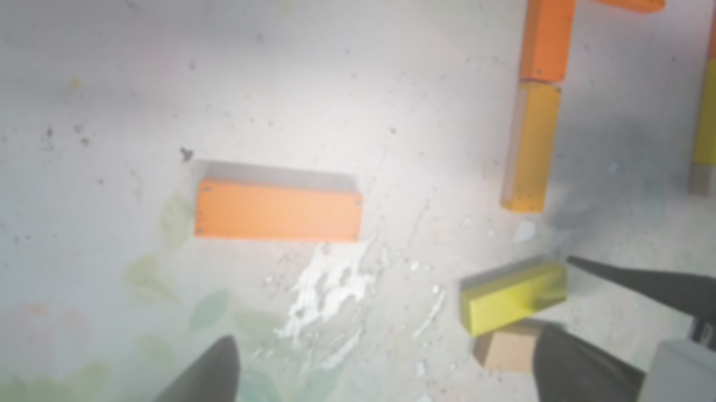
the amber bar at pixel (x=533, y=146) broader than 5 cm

nope

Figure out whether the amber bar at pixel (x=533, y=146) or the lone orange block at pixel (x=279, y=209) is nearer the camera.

lone orange block

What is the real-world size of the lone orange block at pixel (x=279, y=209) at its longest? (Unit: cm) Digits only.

8.8

